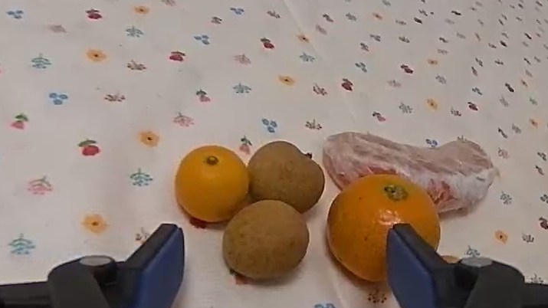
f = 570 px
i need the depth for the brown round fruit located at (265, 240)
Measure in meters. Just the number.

0.171

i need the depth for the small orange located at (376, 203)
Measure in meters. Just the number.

0.185

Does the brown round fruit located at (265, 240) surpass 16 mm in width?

yep

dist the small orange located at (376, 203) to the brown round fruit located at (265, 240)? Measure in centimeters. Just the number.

4.0

